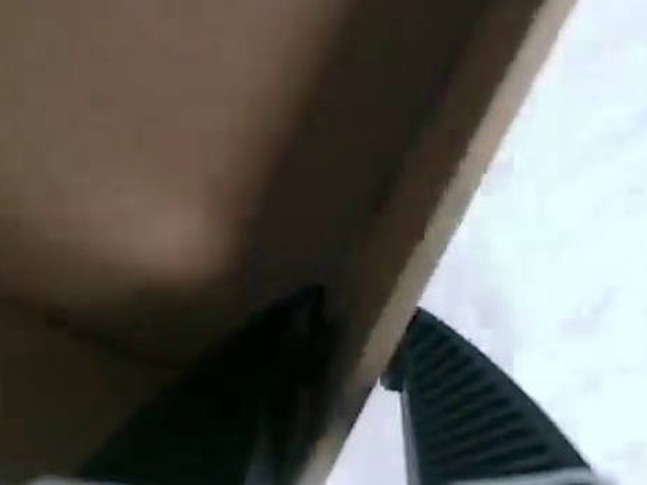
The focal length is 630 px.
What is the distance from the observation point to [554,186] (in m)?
0.157

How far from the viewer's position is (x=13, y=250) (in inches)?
5.83

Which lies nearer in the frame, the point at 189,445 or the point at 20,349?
the point at 189,445

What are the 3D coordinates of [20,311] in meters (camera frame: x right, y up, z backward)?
(-0.070, -0.016, -0.153)

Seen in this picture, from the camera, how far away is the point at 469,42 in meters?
0.118

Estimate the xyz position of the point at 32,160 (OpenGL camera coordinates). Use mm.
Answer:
(-62, 18, -140)

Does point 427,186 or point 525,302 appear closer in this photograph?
point 427,186

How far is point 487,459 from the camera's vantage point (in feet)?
0.279

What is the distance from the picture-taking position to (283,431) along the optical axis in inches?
4.11

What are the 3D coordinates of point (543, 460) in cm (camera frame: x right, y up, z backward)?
(3.0, -2.9, -8.4)

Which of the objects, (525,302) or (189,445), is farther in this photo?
(525,302)

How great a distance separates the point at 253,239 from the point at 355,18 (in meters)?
0.053

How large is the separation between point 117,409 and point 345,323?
2.24 inches

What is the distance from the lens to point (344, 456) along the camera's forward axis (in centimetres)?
18.2

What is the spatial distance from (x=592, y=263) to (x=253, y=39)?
0.103m

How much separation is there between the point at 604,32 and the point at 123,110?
0.113 meters

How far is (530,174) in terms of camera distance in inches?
6.15

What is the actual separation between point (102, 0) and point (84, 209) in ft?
0.146

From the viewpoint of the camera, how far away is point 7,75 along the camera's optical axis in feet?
0.443

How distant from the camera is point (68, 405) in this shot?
138mm
